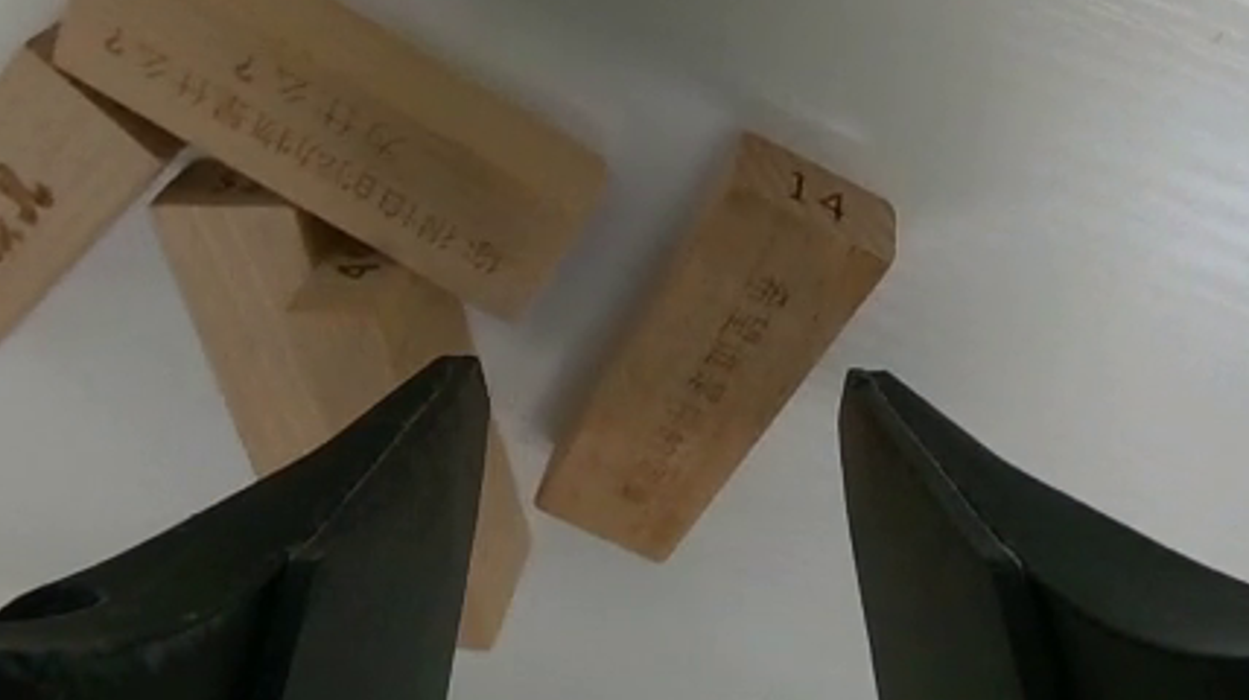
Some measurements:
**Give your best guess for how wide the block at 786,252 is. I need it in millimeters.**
~25 mm

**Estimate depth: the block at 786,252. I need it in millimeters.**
~155 mm

